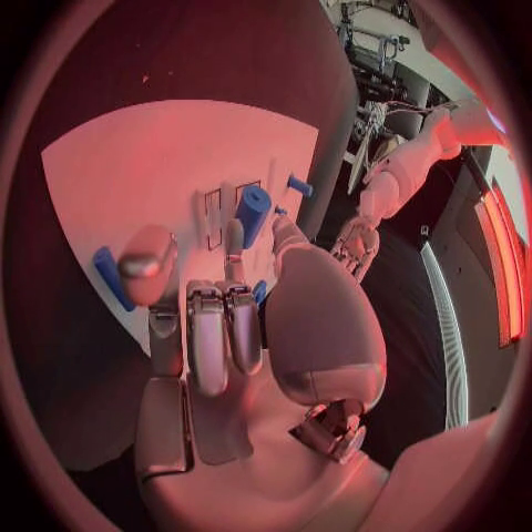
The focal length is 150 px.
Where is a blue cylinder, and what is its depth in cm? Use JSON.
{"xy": [252, 212], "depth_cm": 14.7}
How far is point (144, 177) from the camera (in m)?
0.08
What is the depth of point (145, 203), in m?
0.09
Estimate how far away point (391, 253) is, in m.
1.45
